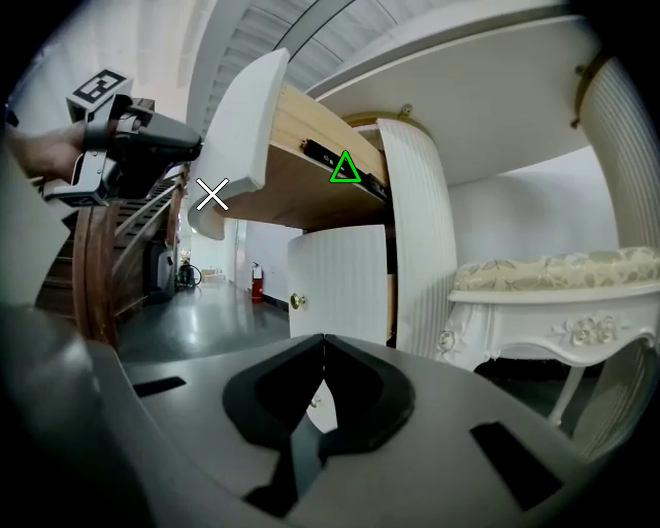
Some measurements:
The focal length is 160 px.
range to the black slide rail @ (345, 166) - 174 mm.
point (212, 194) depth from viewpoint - 107 mm.
